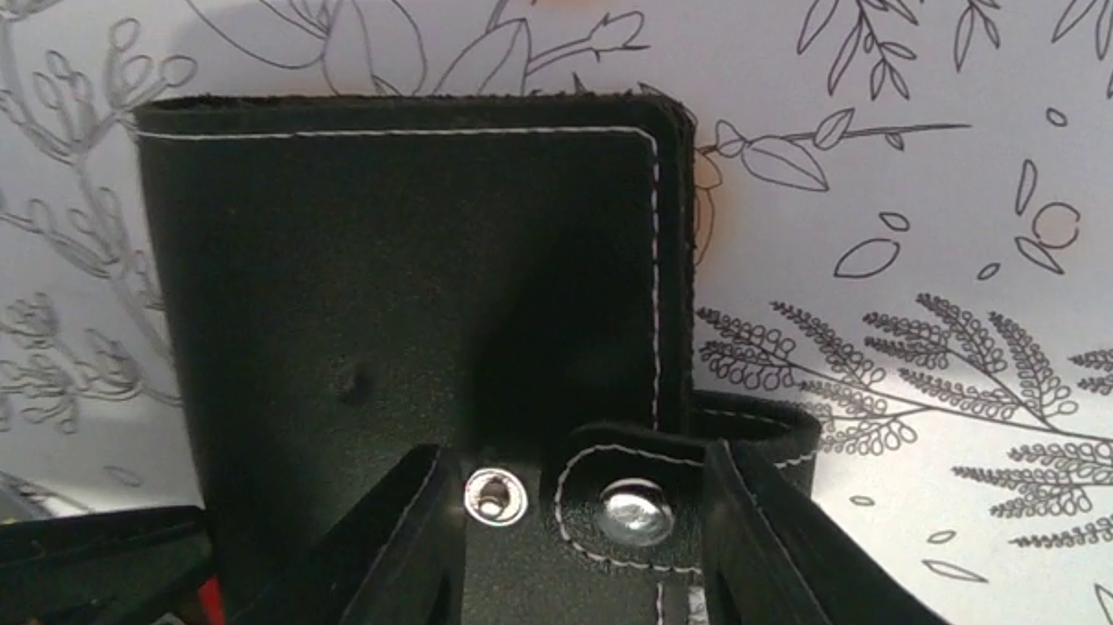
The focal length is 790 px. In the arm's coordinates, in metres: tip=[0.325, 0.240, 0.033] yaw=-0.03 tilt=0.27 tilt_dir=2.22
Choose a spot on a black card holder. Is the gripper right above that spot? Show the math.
Black card holder: pixel (425, 252)
Going straight down, the gripper lands at: (600, 465)
Error right in the image ≈ -0.022 m
Error up in the image ≈ 0.026 m
Image right, in the arm's axes = (cos(yaw), sin(yaw)) = (cos(-0.03), sin(-0.03)) = (1.000, -0.030)
Image up, in the arm's axes = (-sin(yaw), cos(yaw)) = (0.030, 1.000)
Move = error right × image right + error up × image up = -0.022 × (1.000, -0.030) + 0.026 × (0.030, 1.000) = (-0.021, 0.027) m
New position = tip + move = (0.325, 0.240) + (-0.021, 0.027) = (0.304, 0.267) m
Distance to move = √((-0.021)² + 0.027²) = 0.034 m
Lined up (within 0.02 m)? 0.034 ≥ 0.02, so no
